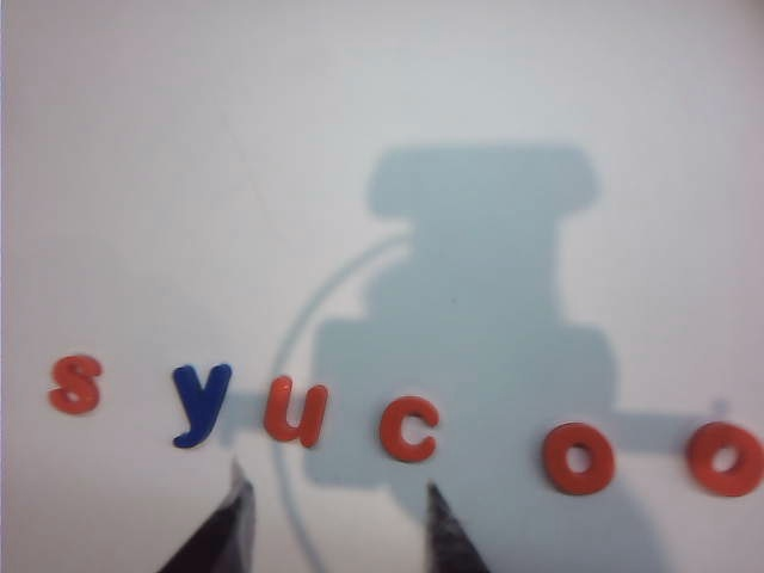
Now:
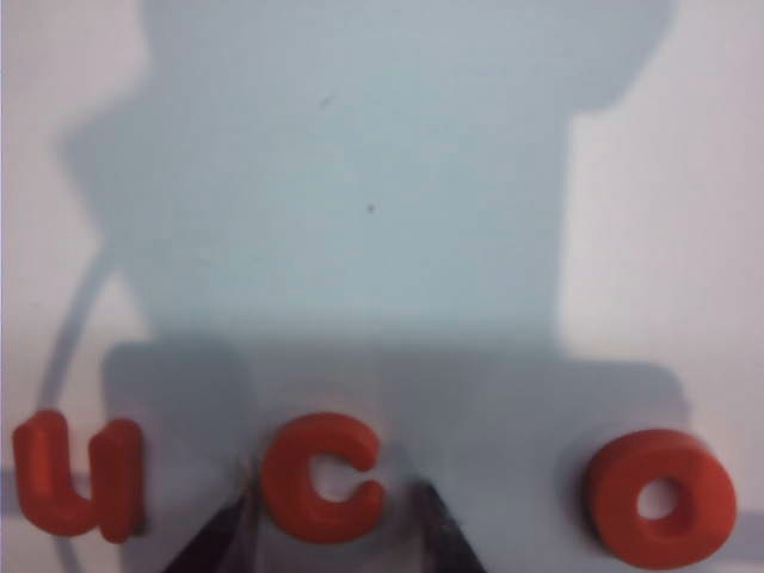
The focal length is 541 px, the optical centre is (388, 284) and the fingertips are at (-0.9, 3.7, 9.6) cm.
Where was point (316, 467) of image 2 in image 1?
[406, 422]
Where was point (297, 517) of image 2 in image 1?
[395, 445]
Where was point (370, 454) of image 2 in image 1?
[434, 420]
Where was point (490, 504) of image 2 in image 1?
[491, 456]
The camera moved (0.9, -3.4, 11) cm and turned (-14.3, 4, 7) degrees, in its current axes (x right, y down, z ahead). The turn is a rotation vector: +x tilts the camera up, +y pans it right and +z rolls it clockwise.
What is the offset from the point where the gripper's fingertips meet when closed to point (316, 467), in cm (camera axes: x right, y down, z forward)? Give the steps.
Match in image 1: (406, 422)
Lens distortion: small
Without the rotation = (406, 422) rotated by (14.3, -4, -7) degrees = (376, 284)
Parallax in y = 284 - 467 = -183 px
Pixels from centre = 284 - 284 = 0 px
Depth = (focal length * move down - pixels from centre * move ahead) / parallax = (541 * (-3.4) - 0 * 11) / (-183) = (-1839.4 - 0) / (-183) = -1839.4 / (-183) = 10.1 cm
Right of the camera = (x - centre x) * depth / focal length = (316 - 388) * 10.1 / 541 = -1.3 cm
Down from the camera = (y - centre y) * depth / focal length = (467 - 284) * 10.1 / 541 = 3.4 cm
From the fingertips = (right, down, depth) - fingertips = (-1.3, 3.4, 10.1) - (-0.9, 3.7, 9.6) = (-0.4, -0.3, 0.5) cm
Between the fingers? maybe
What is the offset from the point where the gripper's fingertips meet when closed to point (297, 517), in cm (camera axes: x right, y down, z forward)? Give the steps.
Match in image 1: (395, 445)
Lens distortion: small
Without the rotation = (395, 445) rotated by (14.3, -4, -7) degrees = (368, 306)
Parallax in y = 306 - 517 = -211 px
Pixels from centre = 306 - 284 = 22 px
Depth = (focal length * move down - pixels from centre * move ahead) / parallax = (541 * (-3.4) - 22 * 11) / (-211) = (-1839.4 - 242) / (-211) = -2081.4 / (-211) = 9.9 cm
Right of the camera = (x - centre x) * depth / focal length = (297 - 388) * 9.9 / 541 = -1.7 cm
Down from the camera = (y - centre y) * depth / focal length = (517 - 284) * 9.9 / 541 = 4.3 cm
From the fingertips = (right, down, depth) - fingertips = (-1.7, 4.3, 9.9) - (-0.9, 3.7, 9.6) = (-0.8, 0.6, 0.3) cm
Between the fingers? yes
